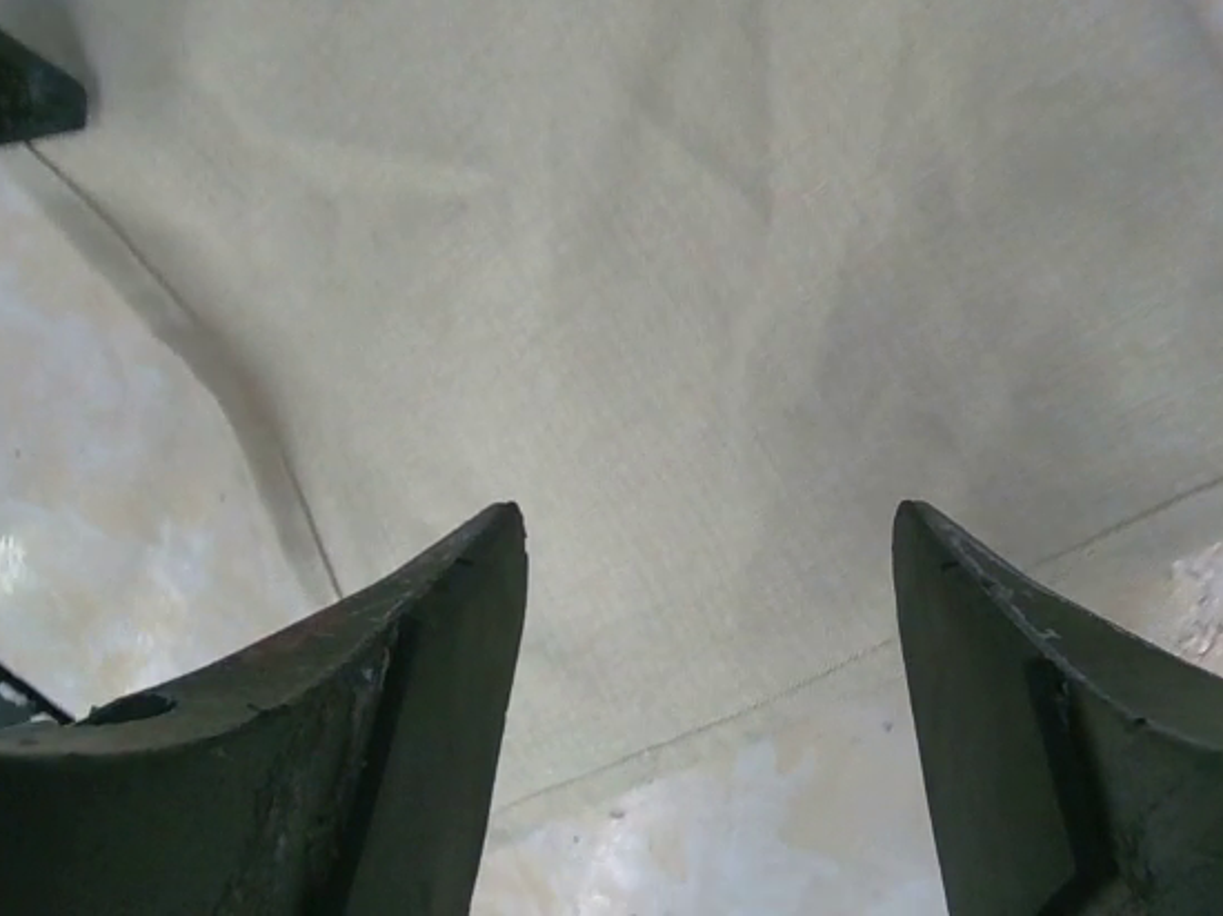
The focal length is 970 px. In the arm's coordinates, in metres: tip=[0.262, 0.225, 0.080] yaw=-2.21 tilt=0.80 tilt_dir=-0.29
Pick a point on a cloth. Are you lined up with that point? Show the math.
Cloth: at (690, 194)
Where the gripper would land if lowered vertically: (811, 447)
Offset right in the image ≈ -0.028 m
Offset up in the image ≈ 0.054 m
Image right, in the arm's axes = (cos(yaw), sin(yaw)) = (cos(-2.21), sin(-2.21)) = (-0.597, -0.803)
Image up, in the arm's axes = (-sin(yaw), cos(yaw)) = (0.803, -0.597)
Move = offset right * image right + offset up * image up = -0.028 * (-0.597, -0.803) + 0.054 * (0.803, -0.597) = (0.060, -0.010) m
New position = tip + move = (0.262, 0.225) + (0.060, -0.010) = (0.322, 0.215) m
Distance to move = sqrt(0.060^2 + (-0.010)^2) = 0.061 m
Lined up (within 0.02 m)? 0.061 >= 0.02, so no
